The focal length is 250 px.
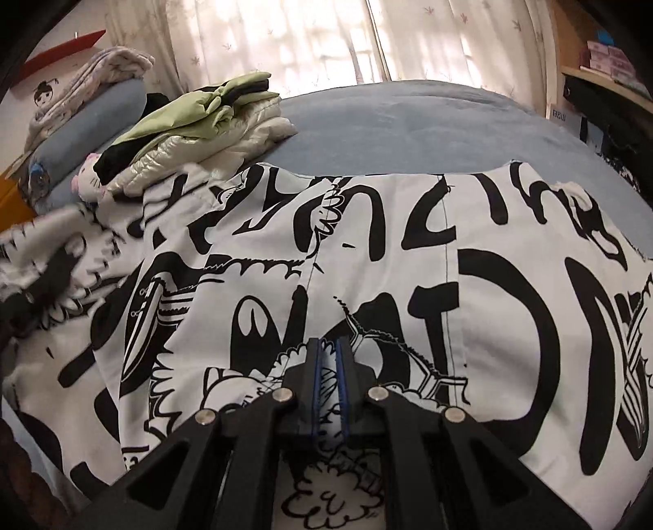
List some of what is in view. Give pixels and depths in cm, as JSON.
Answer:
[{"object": "blue bed", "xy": [400, 122], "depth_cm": 37.1}]

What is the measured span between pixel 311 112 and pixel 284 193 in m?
0.469

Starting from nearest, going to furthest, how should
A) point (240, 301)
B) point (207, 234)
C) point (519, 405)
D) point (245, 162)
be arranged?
point (519, 405) → point (240, 301) → point (207, 234) → point (245, 162)

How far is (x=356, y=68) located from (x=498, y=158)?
3.371 feet

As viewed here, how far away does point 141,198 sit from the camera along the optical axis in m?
0.284

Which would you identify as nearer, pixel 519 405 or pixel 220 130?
pixel 519 405

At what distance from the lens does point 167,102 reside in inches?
32.36

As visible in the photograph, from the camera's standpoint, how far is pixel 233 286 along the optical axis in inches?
6.11

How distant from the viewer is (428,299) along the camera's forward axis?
0.121 meters

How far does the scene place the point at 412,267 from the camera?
0.136 metres

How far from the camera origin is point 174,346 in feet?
0.424

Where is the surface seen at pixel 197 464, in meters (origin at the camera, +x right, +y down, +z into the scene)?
(-0.034, 0.048, 0.046)

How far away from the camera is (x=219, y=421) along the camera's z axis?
0.066 m

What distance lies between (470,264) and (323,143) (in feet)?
1.036

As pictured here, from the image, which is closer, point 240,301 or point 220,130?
point 240,301

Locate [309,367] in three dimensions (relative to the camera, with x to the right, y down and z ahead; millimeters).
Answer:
(-7, 36, 101)

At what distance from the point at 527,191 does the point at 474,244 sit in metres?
0.091

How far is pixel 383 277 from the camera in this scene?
0.140 m
